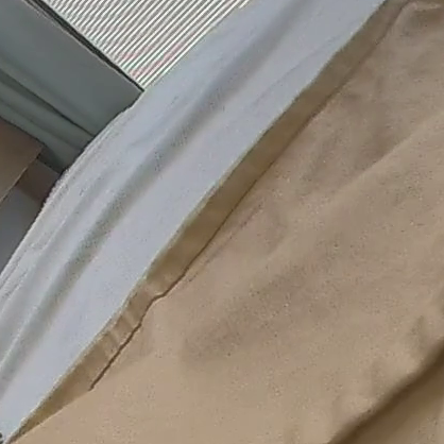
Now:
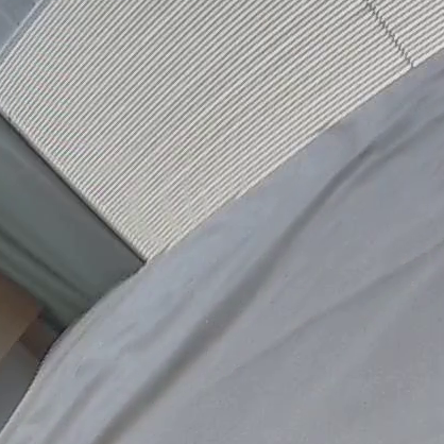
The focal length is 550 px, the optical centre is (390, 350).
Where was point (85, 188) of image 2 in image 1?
[79, 15]
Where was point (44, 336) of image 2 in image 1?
[43, 177]
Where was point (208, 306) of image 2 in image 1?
[220, 77]
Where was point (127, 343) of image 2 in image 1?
[132, 145]
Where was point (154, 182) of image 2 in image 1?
[152, 1]
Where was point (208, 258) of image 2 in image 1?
[216, 51]
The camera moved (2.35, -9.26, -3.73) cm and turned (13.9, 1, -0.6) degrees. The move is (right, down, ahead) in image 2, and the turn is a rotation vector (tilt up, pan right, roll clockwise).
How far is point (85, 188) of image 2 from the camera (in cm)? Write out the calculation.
Same point in image 1: (79, 15)
Lens distortion: too large to triangulate
Depth by eye ~ 108.6 cm
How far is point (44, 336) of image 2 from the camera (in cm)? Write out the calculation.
Same point in image 1: (43, 177)
Lens distortion: too large to triangulate
Depth by eye ~ 115.7 cm
